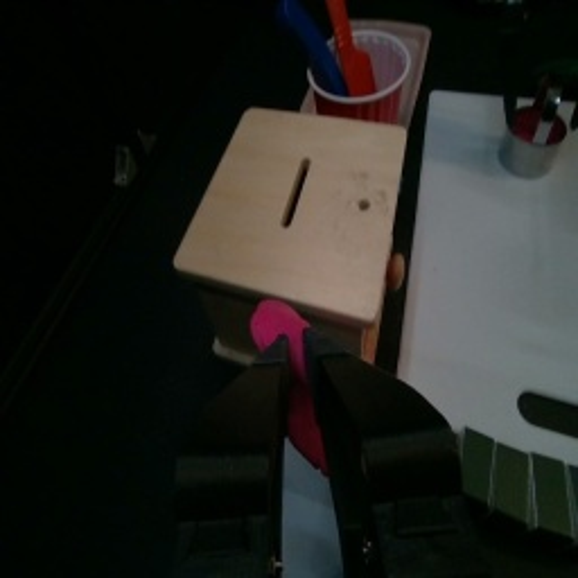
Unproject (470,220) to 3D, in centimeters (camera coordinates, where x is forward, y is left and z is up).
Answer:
(36.3, -18.6, 5.7)

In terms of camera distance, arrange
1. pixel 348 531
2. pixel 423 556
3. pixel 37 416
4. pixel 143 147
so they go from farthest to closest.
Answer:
1. pixel 143 147
2. pixel 37 416
3. pixel 348 531
4. pixel 423 556

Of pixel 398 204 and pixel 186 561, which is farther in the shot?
pixel 398 204

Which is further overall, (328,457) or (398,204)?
(398,204)

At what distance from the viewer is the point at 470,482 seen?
23.8 centimetres

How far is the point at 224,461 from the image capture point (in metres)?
0.072

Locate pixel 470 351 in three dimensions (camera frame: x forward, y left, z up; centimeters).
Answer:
(30.1, -15.4, -3.7)

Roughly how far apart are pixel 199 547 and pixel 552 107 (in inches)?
16.39

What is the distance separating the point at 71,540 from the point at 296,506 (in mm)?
185

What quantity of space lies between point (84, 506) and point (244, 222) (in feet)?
0.734

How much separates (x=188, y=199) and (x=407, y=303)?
0.279m

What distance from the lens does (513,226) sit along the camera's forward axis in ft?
1.158

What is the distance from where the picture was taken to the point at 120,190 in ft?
1.515

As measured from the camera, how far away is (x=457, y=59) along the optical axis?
49.7cm

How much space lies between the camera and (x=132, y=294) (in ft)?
1.265

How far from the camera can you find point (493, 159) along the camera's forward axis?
39.8 cm

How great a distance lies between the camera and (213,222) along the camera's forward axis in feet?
0.895

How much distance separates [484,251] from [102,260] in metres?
0.419

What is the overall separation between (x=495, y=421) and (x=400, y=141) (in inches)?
7.20

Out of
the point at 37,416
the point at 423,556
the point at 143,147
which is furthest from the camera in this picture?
the point at 143,147

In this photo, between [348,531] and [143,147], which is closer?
[348,531]

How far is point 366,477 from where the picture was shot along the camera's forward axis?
0.237ft

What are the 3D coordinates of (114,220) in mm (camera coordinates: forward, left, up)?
(441, 223, 70)
